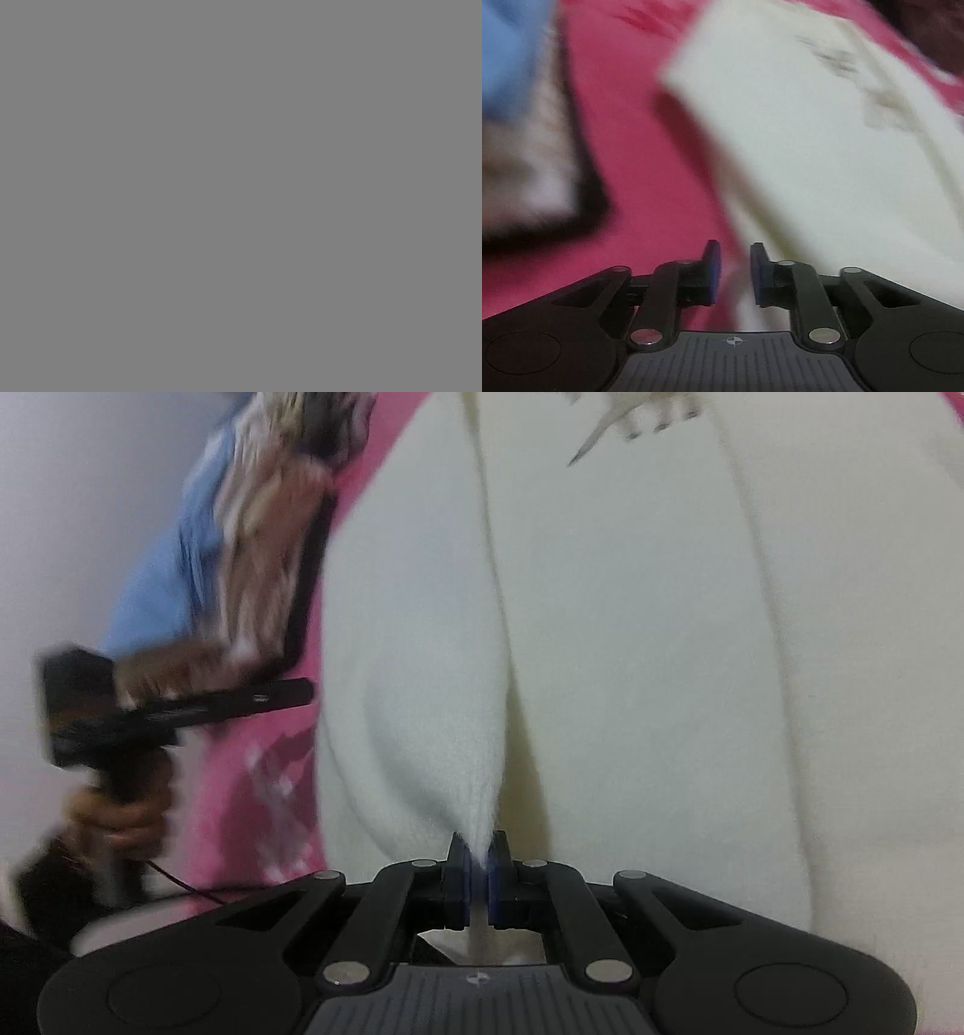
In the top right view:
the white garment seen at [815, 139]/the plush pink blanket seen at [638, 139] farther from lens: The white garment.
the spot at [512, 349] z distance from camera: 2 inches.
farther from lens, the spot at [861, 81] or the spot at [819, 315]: The spot at [861, 81].
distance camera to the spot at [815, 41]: 14 inches.
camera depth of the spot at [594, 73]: 9 inches.
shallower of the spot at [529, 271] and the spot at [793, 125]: The spot at [529, 271].
